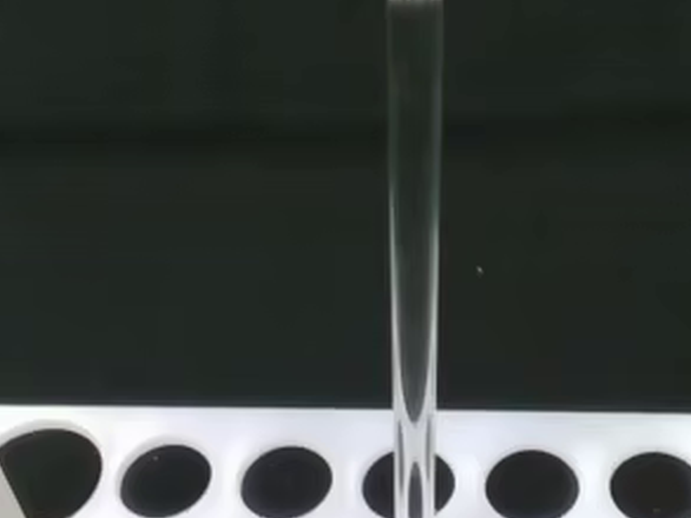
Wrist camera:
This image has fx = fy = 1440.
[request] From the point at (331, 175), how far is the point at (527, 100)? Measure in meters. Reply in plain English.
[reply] The vector from the point at (331, 175) to the point at (527, 100) has a length of 0.082 meters.
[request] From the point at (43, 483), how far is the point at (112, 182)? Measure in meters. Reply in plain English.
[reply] The vector from the point at (43, 483) to the point at (112, 182) has a length of 0.197 meters.
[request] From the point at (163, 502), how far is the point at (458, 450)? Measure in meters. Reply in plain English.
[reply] The vector from the point at (163, 502) to the point at (458, 450) has a length of 0.074 meters.
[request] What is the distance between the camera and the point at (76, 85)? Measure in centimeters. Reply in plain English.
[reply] The distance between the lens and the point at (76, 85) is 57.2 centimeters.
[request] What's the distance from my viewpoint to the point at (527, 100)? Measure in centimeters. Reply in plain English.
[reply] From where the picture was taken, the point at (527, 100) is about 54.4 centimeters away.
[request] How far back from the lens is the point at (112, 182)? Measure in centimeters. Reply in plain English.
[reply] Relative to the camera, the point at (112, 182) sits at a depth of 53.4 centimeters.
